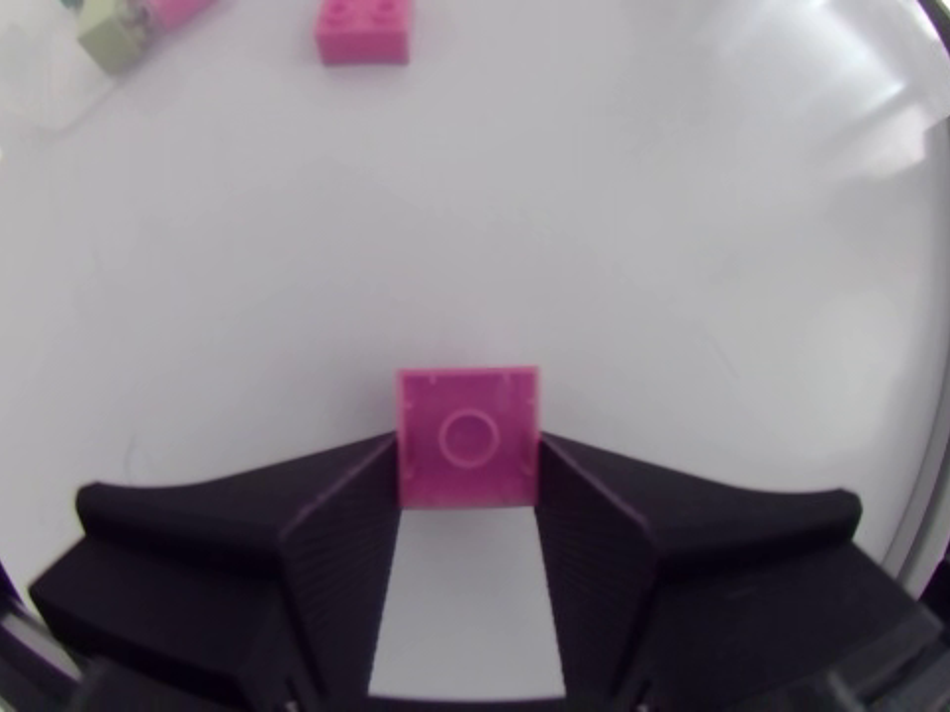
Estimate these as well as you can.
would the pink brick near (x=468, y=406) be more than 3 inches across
No.

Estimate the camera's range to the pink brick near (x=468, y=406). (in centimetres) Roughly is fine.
10 centimetres.

